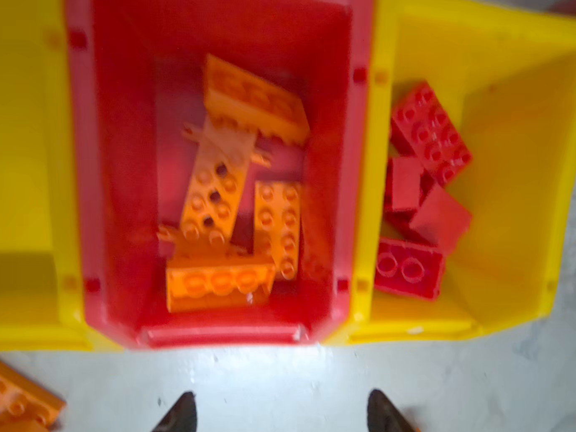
Q1. Sweeping your eyes across from the left edge, would the red container near [139, 43] be seen after or before the midpoint?
A1. Before.

Q2. If this photo were mirrored side-to-side, on which side of centre would the red container near [139, 43] be: left or right?
A2. Right.

